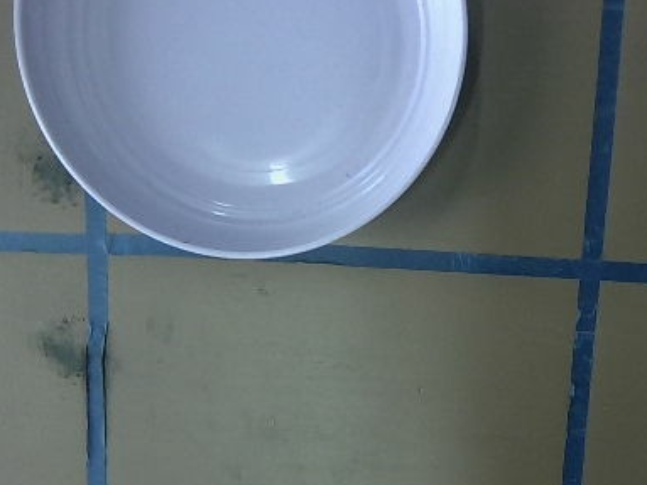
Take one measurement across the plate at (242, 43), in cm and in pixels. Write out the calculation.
Actual size ~ 19.7 cm
Opposite edges: (19, 65), (463, 65)
Apparent size = 463 - 19 = 444 px
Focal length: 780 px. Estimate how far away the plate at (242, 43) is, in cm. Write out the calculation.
Depth = focal length * actual size / apparent size = 780 * 19.7 / 444 = 34.6 cm
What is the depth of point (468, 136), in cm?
36.9
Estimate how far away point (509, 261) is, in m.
0.377
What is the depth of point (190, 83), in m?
0.366
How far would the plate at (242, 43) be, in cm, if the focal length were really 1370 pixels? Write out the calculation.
Depth = focal length * actual size / apparent size = 1370 * 19.7 / 444 = 60.8 cm
